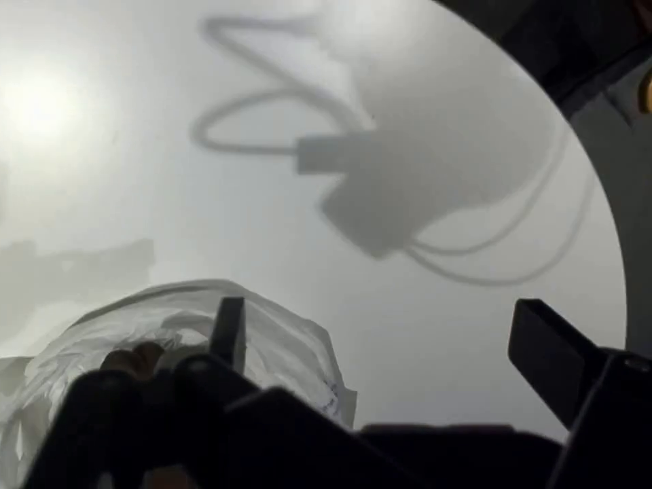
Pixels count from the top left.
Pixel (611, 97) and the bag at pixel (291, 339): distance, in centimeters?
78.0 cm
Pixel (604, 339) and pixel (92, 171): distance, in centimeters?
60.0 cm
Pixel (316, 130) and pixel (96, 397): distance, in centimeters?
38.1 cm
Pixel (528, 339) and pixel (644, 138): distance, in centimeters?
109.5 cm
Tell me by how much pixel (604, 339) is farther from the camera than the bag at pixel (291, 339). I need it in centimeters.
15.3 cm
